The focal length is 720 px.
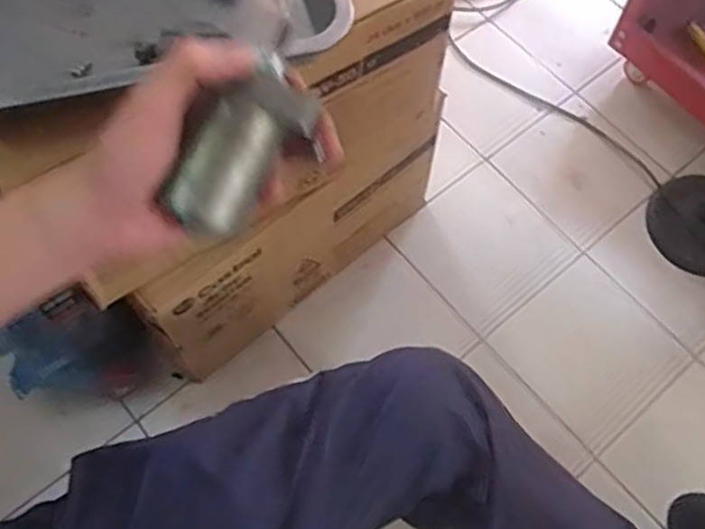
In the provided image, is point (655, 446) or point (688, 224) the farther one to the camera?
point (688, 224)

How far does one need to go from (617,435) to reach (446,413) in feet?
1.30

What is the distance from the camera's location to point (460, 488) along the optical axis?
24.22 inches

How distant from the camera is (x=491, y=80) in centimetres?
111.2

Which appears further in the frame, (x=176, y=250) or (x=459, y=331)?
(x=459, y=331)

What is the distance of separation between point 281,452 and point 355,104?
319 millimetres

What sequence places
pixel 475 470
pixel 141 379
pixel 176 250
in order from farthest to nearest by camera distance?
1. pixel 141 379
2. pixel 176 250
3. pixel 475 470

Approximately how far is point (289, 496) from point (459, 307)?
485 mm

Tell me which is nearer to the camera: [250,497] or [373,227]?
[250,497]

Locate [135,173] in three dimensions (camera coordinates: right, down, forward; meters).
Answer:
(-0.110, -0.047, 0.372)

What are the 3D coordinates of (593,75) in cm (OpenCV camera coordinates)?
(38.5, -30.2, 112.3)

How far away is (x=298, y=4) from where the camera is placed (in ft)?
1.91

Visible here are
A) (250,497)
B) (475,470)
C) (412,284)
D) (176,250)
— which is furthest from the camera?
(412,284)

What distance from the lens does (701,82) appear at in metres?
1.04

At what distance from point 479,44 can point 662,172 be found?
1.147 ft

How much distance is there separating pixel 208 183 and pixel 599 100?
88.9 centimetres

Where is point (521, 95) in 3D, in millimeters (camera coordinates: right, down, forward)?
(262, -263, 1099)

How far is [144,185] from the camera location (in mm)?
377

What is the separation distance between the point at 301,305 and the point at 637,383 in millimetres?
444

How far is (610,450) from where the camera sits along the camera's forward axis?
0.88 meters

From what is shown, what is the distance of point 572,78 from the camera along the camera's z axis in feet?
3.69

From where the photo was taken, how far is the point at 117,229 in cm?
38.4

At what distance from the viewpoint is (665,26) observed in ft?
3.46
